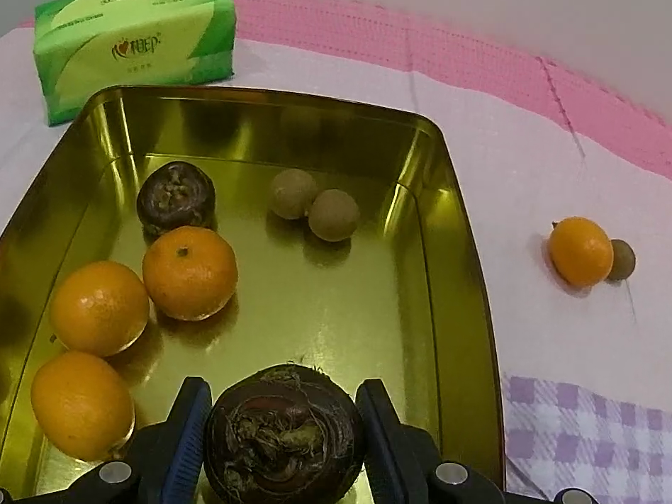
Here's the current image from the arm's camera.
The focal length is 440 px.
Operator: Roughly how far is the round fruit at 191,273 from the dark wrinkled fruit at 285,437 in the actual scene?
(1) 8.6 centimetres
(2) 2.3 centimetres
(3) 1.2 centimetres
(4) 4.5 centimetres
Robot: (1) 8.6 centimetres
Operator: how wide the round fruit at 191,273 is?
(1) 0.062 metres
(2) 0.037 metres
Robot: (2) 0.037 metres
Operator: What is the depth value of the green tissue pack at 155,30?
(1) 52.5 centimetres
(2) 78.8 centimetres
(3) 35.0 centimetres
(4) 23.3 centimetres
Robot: (4) 23.3 centimetres
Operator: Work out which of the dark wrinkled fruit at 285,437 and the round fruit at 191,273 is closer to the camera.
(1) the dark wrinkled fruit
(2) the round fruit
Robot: (1) the dark wrinkled fruit
